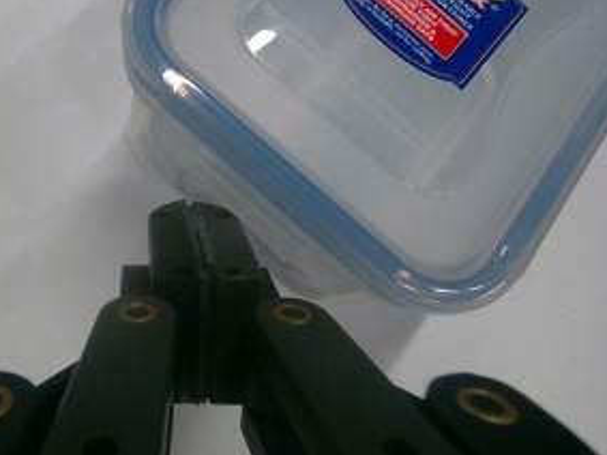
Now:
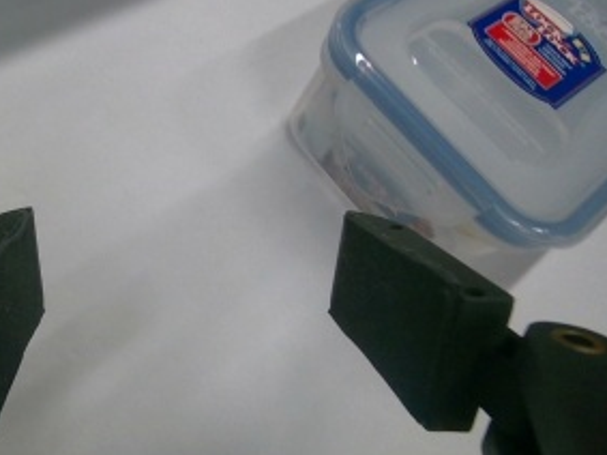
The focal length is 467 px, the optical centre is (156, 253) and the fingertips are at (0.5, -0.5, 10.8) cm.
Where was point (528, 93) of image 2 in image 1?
[422, 70]
